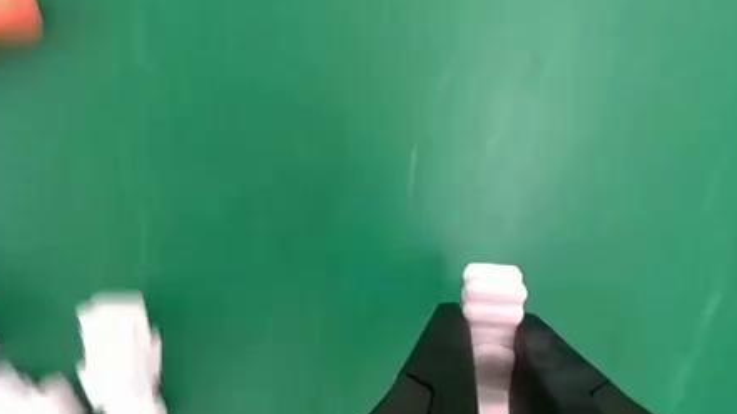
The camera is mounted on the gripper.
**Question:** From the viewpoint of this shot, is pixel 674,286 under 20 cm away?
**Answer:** yes

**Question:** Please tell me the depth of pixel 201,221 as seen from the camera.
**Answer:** 13.3 cm

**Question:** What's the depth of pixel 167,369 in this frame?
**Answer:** 13.4 cm

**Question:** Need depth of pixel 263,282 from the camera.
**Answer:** 13.4 cm

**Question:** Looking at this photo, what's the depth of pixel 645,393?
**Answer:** 13.5 cm

